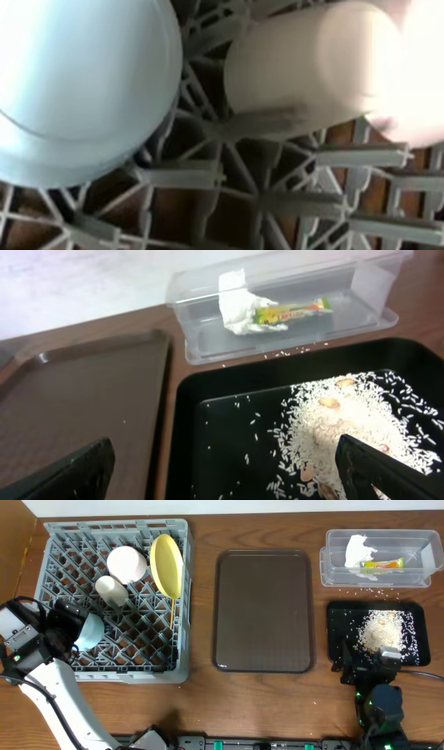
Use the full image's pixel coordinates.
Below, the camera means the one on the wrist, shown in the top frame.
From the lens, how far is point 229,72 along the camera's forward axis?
1.046 ft

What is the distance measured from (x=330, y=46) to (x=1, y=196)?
0.610 feet

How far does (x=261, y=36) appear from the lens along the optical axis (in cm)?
30.0

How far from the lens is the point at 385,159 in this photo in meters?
0.313

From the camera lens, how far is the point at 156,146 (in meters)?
0.316

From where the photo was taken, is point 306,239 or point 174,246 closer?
point 174,246

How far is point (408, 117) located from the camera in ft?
1.044

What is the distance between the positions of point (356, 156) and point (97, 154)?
6.90 inches

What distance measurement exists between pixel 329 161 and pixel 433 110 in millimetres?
71

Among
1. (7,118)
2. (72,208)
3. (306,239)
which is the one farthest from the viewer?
(306,239)

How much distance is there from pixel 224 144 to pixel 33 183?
0.132 m

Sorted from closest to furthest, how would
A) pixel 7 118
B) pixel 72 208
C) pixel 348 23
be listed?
pixel 7 118 → pixel 348 23 → pixel 72 208

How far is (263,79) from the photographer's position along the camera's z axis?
11.56 inches

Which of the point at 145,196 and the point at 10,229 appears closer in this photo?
the point at 10,229

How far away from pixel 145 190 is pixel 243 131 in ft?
0.219

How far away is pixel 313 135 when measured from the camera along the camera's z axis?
35.9 cm

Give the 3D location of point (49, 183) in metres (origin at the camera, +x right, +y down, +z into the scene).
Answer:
(-0.074, 0.025, 0.226)

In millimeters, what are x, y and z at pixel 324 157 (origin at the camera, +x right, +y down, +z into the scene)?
(66, 21, 348)

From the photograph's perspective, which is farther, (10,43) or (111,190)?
(111,190)

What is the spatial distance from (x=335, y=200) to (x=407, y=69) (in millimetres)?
84

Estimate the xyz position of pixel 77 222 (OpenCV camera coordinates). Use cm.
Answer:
(-7.8, 5.3, 28.2)

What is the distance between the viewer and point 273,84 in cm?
28.8

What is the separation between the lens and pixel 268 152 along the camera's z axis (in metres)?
0.339
